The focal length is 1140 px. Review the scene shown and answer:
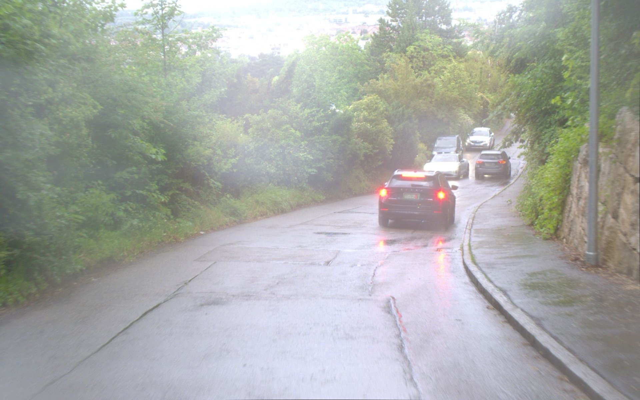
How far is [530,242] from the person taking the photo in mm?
21524

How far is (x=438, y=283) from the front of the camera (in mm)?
16029

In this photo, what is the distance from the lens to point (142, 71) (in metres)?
21.2

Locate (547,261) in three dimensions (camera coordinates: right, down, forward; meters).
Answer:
(3.46, 0.97, 17.16)

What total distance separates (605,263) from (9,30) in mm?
8072

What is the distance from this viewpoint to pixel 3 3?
13.4m

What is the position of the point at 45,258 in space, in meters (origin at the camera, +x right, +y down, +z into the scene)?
(-3.21, 0.73, 13.44)

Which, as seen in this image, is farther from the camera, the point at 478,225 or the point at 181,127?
the point at 478,225

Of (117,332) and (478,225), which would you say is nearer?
(117,332)

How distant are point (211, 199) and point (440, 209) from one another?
5.49 metres

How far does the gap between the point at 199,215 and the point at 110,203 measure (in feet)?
30.0

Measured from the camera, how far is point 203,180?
2744cm

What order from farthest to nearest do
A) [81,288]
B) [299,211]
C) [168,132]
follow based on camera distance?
[299,211]
[168,132]
[81,288]

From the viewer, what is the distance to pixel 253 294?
47.1 feet

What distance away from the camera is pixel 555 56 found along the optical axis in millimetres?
30792

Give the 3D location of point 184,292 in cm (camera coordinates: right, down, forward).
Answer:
(-173, 124, 1477)

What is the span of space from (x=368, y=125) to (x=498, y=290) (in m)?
35.2

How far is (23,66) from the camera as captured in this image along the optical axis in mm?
12727

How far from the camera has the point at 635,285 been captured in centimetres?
1310

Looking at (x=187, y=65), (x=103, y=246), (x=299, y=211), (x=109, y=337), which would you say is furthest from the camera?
(x=299, y=211)

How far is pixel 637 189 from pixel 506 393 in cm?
703

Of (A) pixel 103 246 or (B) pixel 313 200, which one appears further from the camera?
(B) pixel 313 200

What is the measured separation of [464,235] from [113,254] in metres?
11.5
